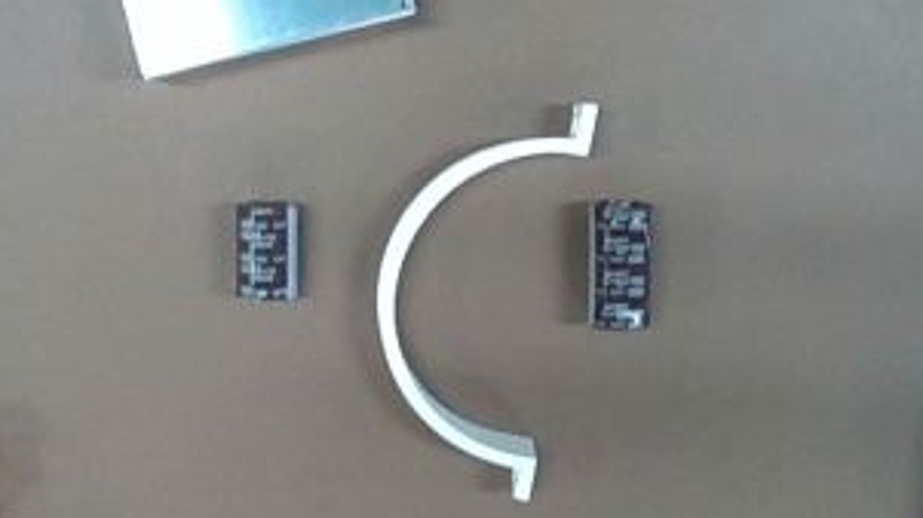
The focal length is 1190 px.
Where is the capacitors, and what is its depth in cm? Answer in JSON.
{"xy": [271, 246], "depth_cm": 57.2}
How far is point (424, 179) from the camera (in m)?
0.596
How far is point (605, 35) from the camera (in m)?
0.587
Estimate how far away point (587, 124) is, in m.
0.569
